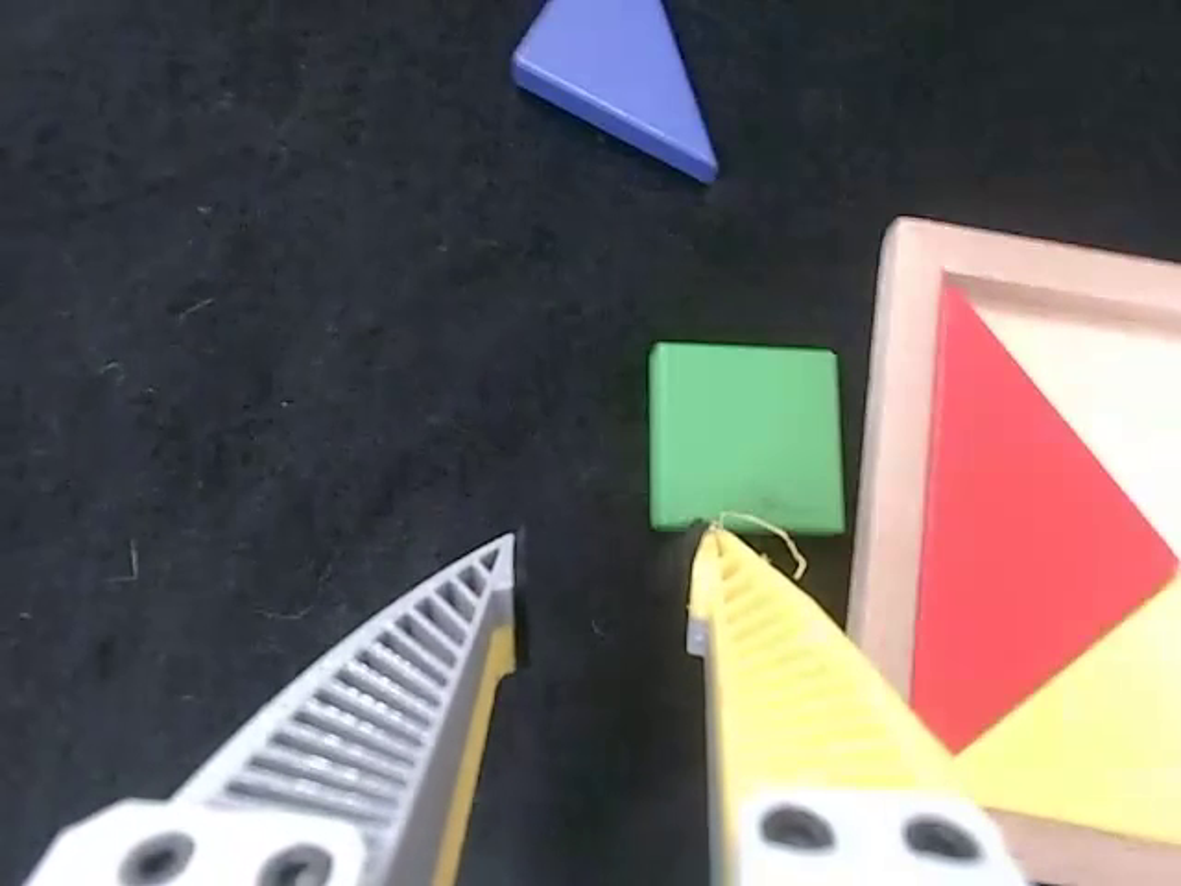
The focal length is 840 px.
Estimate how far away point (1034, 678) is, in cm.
14.8
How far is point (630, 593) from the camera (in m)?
0.156
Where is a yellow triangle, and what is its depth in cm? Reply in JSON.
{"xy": [1089, 741], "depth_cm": 14.7}
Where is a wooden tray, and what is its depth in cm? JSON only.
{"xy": [884, 425], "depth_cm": 15.8}
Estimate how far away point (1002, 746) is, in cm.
14.6
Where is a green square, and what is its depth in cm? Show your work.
Pixel: (748, 438)
Edge pixels: (650, 439), (838, 439)
Size in pixels = 838 - 650 = 188 px
Actual size ~ 3.5 cm
Depth = focal length * actual size / size in pixels = 840 * 3.5 / 188 = 15.6 cm
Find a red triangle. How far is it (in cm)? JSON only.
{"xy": [1025, 536], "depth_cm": 15.4}
